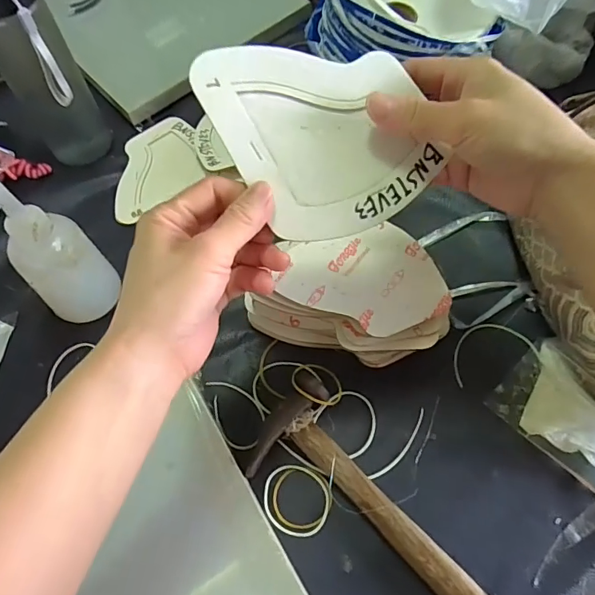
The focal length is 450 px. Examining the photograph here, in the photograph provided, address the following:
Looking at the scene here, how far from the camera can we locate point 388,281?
365 mm

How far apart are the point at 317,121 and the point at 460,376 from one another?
0.813 ft

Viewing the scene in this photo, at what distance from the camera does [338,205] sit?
26.5cm

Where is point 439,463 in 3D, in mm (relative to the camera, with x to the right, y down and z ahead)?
(112, 130, 356)

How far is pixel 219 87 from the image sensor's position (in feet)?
0.842

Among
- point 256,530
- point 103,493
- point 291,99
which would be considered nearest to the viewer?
point 103,493

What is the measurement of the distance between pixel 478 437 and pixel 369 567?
0.129 m

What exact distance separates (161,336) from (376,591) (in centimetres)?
24.4

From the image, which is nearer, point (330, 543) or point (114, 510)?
point (114, 510)

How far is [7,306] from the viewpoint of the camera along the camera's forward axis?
436 millimetres

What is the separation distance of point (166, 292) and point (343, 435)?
0.697ft

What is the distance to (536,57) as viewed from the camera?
1.697 feet

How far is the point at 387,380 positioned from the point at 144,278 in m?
0.242

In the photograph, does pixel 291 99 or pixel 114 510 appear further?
pixel 291 99

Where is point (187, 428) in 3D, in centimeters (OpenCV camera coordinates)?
(-8.4, 10.0, 34.7)

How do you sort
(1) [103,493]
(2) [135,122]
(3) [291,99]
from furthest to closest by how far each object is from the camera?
1. (2) [135,122]
2. (3) [291,99]
3. (1) [103,493]

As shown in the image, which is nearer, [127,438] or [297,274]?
[127,438]

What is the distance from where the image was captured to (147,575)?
12.32 inches

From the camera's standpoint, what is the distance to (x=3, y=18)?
38.9 cm

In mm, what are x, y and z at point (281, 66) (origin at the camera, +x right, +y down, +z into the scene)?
(-9, -132, 260)

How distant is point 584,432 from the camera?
0.355 meters

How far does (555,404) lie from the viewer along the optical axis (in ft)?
1.194

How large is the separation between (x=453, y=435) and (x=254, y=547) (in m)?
0.175
